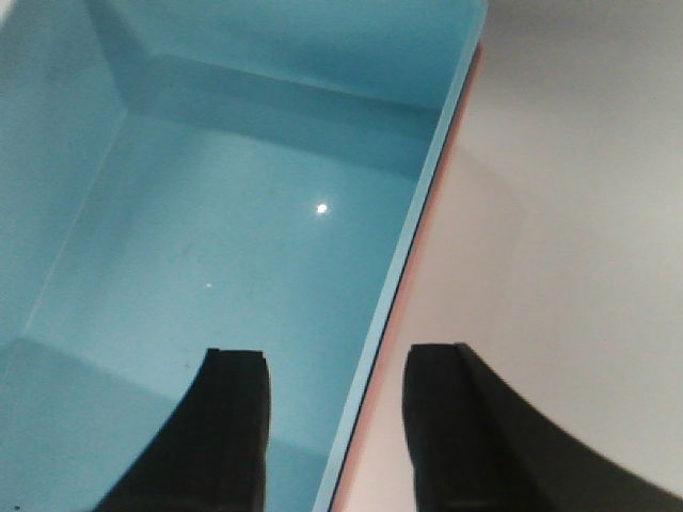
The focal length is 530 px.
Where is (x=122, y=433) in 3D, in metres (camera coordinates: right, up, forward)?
(-0.125, -0.111, 0.304)

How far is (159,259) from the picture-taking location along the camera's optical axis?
0.334 m

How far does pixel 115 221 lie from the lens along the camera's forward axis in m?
0.348

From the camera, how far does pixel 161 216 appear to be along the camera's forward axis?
0.344m

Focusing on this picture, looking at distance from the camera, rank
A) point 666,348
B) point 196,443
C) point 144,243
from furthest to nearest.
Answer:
point 144,243 → point 666,348 → point 196,443

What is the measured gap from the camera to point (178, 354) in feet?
1.025

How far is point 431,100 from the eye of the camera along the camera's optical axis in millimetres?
326

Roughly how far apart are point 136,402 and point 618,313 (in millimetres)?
274

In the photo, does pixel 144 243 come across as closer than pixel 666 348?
No

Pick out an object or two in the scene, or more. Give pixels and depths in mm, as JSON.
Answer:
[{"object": "blue box", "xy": [213, 236], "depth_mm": 333}]

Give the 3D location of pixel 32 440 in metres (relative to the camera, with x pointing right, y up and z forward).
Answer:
(-0.180, -0.118, 0.311)

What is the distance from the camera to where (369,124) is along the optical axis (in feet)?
1.109

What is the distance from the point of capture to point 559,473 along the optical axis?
0.218ft

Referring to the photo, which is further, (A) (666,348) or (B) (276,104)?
(B) (276,104)

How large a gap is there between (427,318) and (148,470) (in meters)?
0.239

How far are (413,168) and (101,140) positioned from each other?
20.9 cm

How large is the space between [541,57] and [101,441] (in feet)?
1.156

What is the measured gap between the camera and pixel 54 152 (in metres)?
0.324
